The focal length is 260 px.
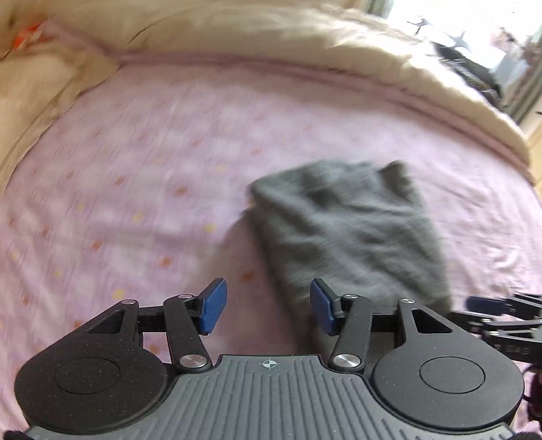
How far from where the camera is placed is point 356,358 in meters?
0.06

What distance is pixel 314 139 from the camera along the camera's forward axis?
0.38 metres

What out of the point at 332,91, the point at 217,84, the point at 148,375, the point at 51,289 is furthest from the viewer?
the point at 332,91

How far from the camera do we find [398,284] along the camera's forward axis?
0.746 ft

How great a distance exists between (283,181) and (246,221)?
57 mm

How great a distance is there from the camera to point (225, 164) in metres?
0.31

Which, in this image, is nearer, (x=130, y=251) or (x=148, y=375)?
(x=148, y=375)

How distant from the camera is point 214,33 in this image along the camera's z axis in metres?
0.42

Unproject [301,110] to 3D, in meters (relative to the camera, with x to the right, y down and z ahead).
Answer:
(0.053, -0.187, 0.417)

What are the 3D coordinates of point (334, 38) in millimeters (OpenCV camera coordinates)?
(137, -398, 456)

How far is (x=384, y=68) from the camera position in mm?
489

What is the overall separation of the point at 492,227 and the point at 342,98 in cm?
40.4

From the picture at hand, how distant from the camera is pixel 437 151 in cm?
46.0

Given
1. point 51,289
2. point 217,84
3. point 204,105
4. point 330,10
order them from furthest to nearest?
point 330,10 → point 217,84 → point 204,105 → point 51,289

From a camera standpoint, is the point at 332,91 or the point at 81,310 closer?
the point at 81,310

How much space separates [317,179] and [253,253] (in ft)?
0.35

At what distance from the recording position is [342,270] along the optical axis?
0.746ft

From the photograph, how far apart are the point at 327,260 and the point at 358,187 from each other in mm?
108

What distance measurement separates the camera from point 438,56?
32.51 inches

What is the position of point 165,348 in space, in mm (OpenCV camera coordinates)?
(-89, 108, 189)

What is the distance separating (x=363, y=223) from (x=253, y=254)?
0.387 feet

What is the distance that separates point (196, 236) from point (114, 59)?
479 millimetres

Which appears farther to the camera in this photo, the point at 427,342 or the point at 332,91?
the point at 332,91
